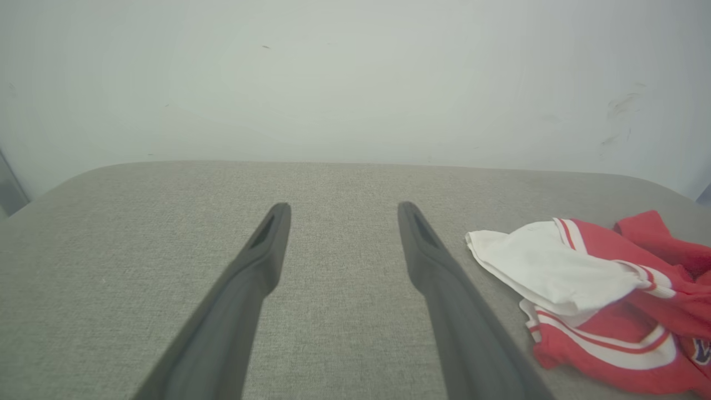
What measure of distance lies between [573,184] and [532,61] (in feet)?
0.95

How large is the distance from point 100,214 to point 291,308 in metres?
0.26

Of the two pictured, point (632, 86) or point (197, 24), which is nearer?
point (197, 24)

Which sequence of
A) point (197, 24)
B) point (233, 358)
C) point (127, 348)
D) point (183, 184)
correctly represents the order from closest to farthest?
point (233, 358)
point (127, 348)
point (183, 184)
point (197, 24)

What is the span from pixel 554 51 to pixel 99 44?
2.939 feet

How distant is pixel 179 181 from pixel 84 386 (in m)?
0.26

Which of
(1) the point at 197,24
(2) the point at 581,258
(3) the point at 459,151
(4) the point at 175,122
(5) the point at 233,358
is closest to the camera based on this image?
(5) the point at 233,358

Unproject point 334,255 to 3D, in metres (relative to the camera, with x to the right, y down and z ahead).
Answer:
(-0.018, 0.060, 0.260)

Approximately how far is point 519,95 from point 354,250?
22.36 inches

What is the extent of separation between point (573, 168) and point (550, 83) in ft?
0.86

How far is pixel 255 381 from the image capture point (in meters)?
0.17

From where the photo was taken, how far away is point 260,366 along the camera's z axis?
0.577 feet

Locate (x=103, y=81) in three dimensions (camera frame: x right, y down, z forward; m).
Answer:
(-0.482, -0.213, 0.502)

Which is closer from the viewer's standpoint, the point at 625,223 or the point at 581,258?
the point at 581,258

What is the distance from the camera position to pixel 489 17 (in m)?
0.51

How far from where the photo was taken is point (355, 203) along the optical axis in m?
0.34

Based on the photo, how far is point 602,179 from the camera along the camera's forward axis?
0.49 m

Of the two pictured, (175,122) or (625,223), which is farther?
(175,122)

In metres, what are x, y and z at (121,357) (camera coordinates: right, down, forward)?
(-0.154, 0.110, 0.172)

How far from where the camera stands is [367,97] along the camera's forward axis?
0.57 metres

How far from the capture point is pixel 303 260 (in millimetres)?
252

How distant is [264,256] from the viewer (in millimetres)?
77

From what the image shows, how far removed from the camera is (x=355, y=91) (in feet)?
1.84
